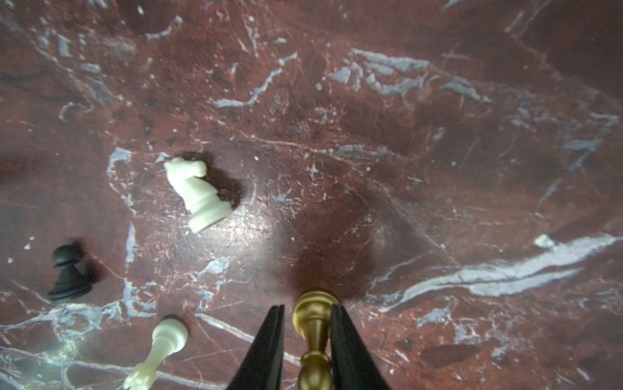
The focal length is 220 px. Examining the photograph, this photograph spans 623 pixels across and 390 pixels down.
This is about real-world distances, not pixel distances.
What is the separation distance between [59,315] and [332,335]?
15.9cm

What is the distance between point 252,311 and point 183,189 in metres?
0.069

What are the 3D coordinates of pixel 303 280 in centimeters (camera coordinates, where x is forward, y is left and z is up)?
(10.9, 0.1, -4.1)

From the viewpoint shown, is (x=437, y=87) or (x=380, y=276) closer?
(x=437, y=87)

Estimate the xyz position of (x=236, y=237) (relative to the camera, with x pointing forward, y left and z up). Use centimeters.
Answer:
(10.5, 3.3, -2.0)

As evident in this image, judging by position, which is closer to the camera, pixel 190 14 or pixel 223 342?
pixel 190 14

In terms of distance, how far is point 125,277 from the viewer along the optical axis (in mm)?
116

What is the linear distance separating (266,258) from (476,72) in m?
0.112

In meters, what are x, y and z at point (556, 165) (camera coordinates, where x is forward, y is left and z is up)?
(0.088, -0.101, 0.010)

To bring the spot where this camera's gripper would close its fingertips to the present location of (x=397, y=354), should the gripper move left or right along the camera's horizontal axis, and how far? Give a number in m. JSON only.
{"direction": "right", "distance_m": 0.049}

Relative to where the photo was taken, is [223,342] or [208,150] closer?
[208,150]

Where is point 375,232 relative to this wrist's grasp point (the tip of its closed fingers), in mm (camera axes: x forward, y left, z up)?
(5, -31, 33)

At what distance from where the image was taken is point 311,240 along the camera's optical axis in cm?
10.3

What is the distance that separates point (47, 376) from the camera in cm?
14.1

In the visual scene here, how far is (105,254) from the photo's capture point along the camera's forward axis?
11.3cm

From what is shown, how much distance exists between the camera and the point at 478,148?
0.288 ft

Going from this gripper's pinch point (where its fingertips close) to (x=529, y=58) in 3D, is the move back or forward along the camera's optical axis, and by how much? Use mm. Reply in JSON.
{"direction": "back", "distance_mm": 17}

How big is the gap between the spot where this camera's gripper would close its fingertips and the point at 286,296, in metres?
0.021

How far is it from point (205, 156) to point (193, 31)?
0.044 m

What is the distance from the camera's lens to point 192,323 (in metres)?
0.122

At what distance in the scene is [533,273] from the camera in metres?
0.101

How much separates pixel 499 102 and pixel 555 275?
0.081 metres

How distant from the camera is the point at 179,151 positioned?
0.096 m

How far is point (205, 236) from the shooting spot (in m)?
0.106

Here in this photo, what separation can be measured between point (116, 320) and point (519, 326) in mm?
215
